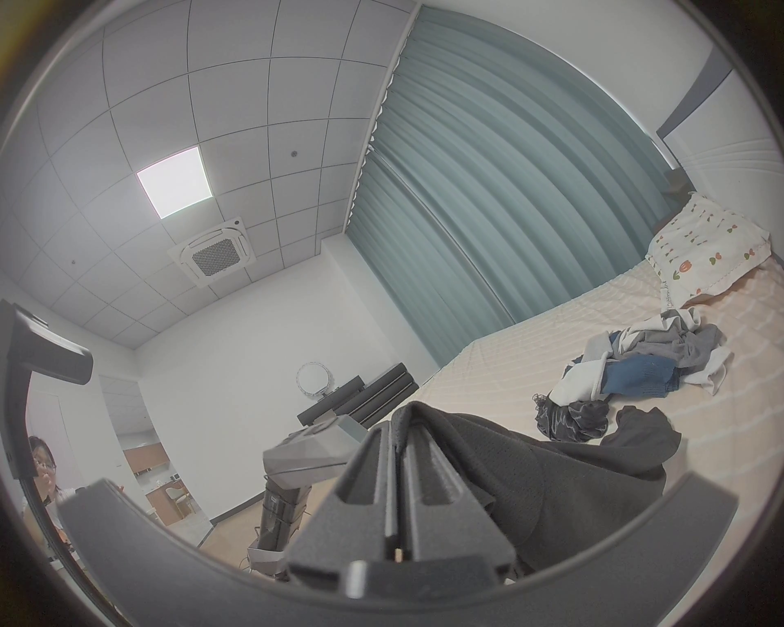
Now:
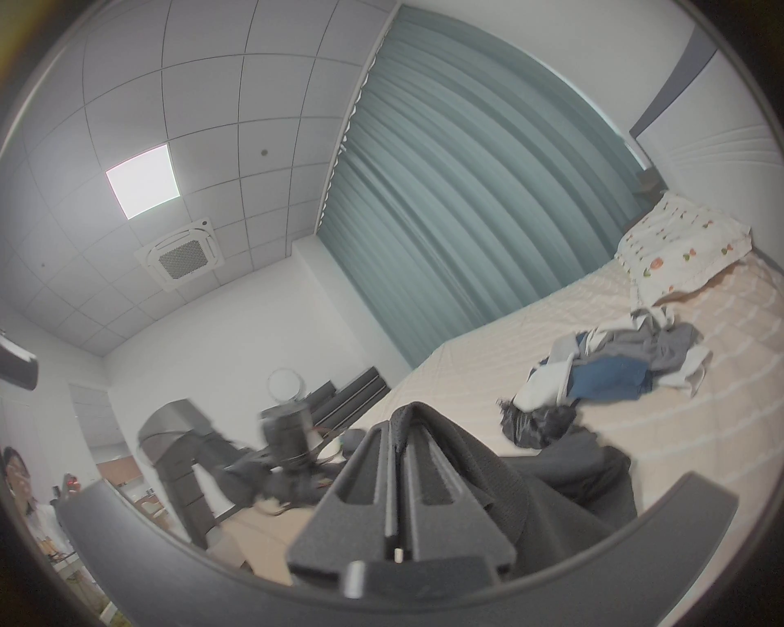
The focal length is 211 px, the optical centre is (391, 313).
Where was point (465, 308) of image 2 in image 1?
[495, 307]
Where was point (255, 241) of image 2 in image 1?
[286, 240]
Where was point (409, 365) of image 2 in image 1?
[438, 363]
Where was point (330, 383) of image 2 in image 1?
[358, 378]
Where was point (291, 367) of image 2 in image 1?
[320, 363]
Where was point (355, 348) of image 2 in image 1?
[383, 345]
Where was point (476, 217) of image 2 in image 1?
[507, 215]
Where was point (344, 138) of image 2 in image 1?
[372, 139]
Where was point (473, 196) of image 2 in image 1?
[504, 195]
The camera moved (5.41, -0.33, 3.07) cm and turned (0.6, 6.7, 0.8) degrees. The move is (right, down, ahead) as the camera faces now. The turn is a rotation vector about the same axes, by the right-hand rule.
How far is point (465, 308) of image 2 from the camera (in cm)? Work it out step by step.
Match in image 1: (495, 307)
Lens distortion: small
With the camera's turn undone = (495, 307) rotated by (-0.6, -6.7, -0.8) degrees = (466, 308)
Shift in x = 466 - 465 = 1 px, too small to triangulate
Estimated depth ≈ 203.9 cm
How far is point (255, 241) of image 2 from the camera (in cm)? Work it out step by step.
Match in image 1: (286, 240)
Lens distortion: too large to triangulate
Estimated depth ≈ 262.2 cm
